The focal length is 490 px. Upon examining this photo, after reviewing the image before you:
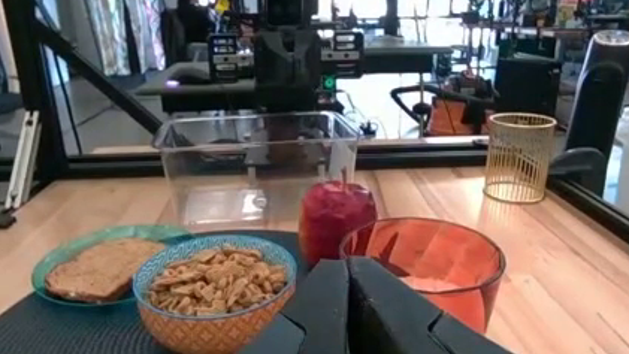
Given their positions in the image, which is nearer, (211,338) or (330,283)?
(330,283)

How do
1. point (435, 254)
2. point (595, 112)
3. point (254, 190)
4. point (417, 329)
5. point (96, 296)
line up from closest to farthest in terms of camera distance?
point (417, 329)
point (435, 254)
point (96, 296)
point (254, 190)
point (595, 112)

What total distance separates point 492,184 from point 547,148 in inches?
3.25

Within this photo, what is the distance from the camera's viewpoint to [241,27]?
59.3 cm

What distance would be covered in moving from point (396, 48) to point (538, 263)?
842mm

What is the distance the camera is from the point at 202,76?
1204mm

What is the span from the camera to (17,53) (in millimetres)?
670

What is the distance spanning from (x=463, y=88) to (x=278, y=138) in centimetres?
359.0

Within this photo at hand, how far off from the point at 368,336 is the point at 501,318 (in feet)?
1.187

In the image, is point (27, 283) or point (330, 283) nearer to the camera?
point (330, 283)

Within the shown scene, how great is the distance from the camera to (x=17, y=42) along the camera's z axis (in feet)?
2.180

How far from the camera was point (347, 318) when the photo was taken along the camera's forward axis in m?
0.079

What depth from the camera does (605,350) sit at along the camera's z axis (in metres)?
0.367

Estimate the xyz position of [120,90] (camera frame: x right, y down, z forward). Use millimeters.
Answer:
(-286, -127, 707)

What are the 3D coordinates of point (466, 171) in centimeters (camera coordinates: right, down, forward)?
(23.6, -0.9, 75.9)

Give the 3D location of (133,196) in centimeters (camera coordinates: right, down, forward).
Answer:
(-25.4, 2.7, 67.4)

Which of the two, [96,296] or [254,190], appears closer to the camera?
[96,296]

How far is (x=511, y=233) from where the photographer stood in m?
0.554

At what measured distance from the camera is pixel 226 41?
0.572 meters

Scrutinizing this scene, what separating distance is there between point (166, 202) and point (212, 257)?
291mm

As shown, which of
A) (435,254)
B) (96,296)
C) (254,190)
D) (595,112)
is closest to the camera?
(435,254)

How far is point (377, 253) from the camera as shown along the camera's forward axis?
0.304 meters

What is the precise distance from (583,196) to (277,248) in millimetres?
434
